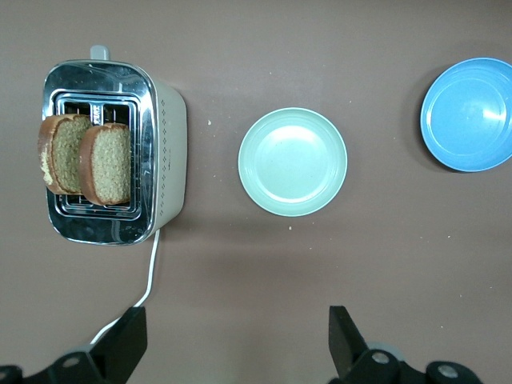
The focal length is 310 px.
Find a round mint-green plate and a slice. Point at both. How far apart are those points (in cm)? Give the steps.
Round mint-green plate: at (292, 155), depth ~ 58.1 cm
Slice: at (104, 172), depth ~ 39.0 cm
Offset across the image ~ 26.2 cm
Depth offset = 58.1 - 39.0 = 19.1 cm
Straight-line distance = sqrt(offset across the image**2 + depth offset**2) = sqrt(26.2**2 + 19.1**2) = 32.4 cm
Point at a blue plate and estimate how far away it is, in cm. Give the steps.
Pixel: (466, 110)
Opposite edges: (466, 61), (466, 171)
Apparent span = 171 - 61 = 110 px
Actual span ~ 19.6 cm
Distance = focal length * actual span / apparent span = 310 * 19.6 / 110 = 55.2 cm
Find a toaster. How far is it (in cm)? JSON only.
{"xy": [106, 90], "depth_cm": 39.8}
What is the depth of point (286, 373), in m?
0.658
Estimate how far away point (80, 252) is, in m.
0.624
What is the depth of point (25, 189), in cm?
60.7
